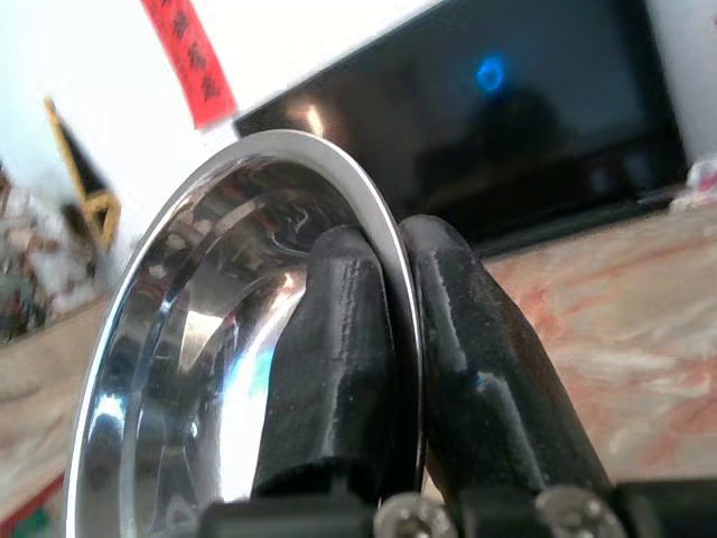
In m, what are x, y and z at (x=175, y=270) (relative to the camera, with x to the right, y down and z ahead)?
(-0.067, 0.003, 0.167)

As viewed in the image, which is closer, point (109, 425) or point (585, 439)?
point (585, 439)

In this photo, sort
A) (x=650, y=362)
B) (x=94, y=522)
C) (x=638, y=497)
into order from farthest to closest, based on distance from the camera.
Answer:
1. (x=650, y=362)
2. (x=94, y=522)
3. (x=638, y=497)

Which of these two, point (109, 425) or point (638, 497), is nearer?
point (638, 497)

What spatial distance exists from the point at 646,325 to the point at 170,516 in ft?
1.431

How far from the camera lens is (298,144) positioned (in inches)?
4.57

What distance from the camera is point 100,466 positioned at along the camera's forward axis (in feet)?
0.513

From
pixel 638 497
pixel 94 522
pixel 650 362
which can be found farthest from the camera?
pixel 650 362

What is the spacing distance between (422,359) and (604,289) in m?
0.549

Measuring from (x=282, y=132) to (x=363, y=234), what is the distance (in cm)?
5.4

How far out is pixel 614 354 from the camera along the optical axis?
40.9cm

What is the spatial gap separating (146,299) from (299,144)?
0.305ft

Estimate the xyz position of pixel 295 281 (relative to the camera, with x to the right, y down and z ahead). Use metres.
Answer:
(-0.023, 0.007, 0.165)

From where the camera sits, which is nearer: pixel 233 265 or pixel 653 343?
pixel 233 265

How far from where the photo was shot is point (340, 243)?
0.262ft

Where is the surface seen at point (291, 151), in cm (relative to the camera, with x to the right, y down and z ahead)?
(-1.7, -2.9, 11.8)

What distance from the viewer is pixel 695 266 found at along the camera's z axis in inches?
19.27

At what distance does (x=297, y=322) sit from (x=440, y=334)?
0.068 ft

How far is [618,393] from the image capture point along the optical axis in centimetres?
35.8

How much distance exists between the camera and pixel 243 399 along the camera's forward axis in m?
0.166

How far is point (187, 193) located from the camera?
0.150 m

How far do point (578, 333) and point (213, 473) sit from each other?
16.50 inches

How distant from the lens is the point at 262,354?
0.167m
